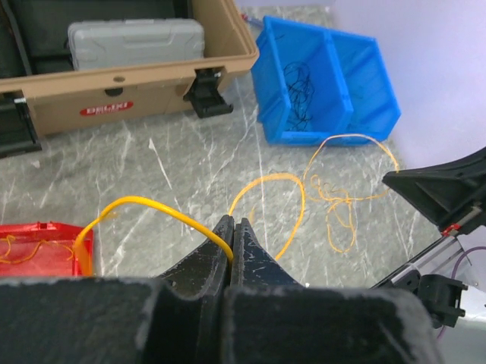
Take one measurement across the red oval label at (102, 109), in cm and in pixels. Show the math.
Actual size ≈ 7.8 cm
Opposite edges: (80, 113), (133, 104)
Apparent size = √((133 − 80)² + (113 − 104)²) = 54 px
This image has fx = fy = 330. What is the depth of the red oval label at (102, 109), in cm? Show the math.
Depth = focal length × actual size / apparent size = 330 × 7.8 / 54 = 47.7 cm
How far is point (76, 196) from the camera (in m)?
0.504
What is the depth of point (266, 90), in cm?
66.1
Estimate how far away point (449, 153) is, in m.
0.790
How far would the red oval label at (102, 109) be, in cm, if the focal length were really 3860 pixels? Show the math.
Depth = focal length × actual size / apparent size = 3860 × 7.8 / 54 = 557.6 cm
